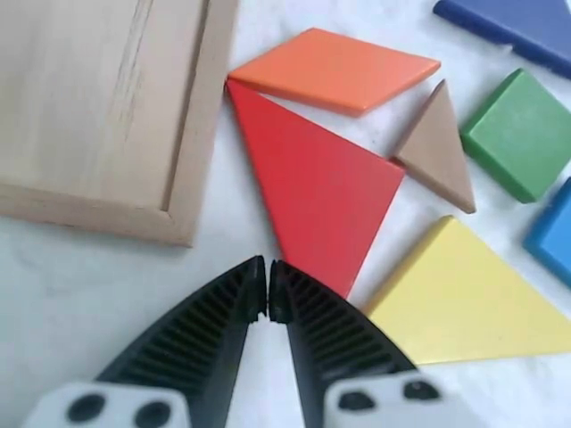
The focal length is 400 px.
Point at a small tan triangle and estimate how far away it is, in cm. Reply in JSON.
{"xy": [429, 149], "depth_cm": 16.0}
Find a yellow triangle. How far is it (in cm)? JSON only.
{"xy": [452, 303], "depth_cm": 15.4}
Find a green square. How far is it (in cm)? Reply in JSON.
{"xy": [518, 134], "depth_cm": 16.4}
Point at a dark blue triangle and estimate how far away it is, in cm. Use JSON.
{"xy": [544, 20], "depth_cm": 17.1}
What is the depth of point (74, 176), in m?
0.143
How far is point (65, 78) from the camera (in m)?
0.146
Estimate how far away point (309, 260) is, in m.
0.149
